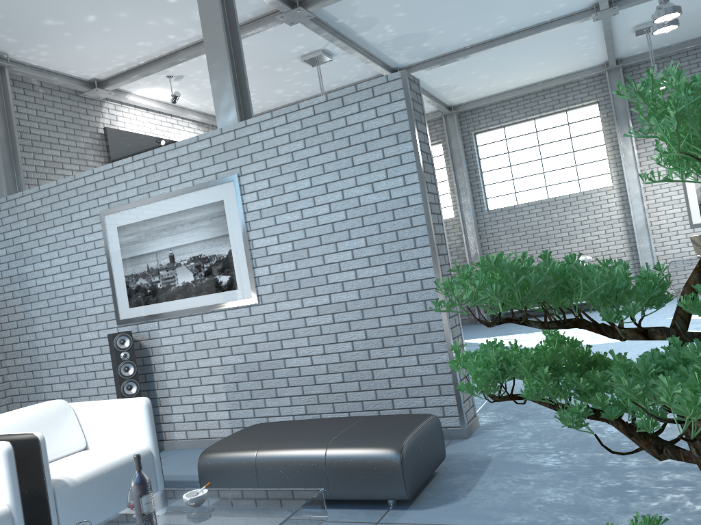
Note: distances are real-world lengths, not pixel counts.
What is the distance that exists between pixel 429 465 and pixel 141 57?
18.4ft

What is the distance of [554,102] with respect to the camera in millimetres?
10590

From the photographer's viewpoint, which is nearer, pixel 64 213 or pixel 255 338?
pixel 255 338

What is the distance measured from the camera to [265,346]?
4657mm

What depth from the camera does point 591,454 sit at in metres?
3.33

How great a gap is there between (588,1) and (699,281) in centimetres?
770

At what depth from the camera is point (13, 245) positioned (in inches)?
230

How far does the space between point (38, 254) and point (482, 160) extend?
803cm

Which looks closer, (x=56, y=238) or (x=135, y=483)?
(x=135, y=483)

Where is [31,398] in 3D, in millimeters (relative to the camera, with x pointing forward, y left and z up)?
(5833, 3068, -1306)

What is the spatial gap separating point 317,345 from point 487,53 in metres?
5.84

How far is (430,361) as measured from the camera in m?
4.10

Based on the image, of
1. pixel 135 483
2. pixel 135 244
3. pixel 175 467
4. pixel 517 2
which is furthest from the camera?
pixel 517 2

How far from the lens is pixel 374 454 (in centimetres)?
300

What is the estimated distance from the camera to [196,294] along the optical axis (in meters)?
4.90

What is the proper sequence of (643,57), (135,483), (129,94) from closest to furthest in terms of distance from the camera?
(135,483) < (129,94) < (643,57)

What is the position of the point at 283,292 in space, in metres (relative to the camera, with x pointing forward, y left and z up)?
(4.57, 0.50, -0.22)

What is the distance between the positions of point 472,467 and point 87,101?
6.40m

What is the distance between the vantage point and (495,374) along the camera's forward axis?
32.1 inches

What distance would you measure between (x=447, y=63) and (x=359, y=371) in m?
5.49

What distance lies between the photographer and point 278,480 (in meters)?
3.23

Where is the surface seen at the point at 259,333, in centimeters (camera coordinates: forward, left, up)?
(468, 70, -55)

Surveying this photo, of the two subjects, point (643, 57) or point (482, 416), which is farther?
point (643, 57)
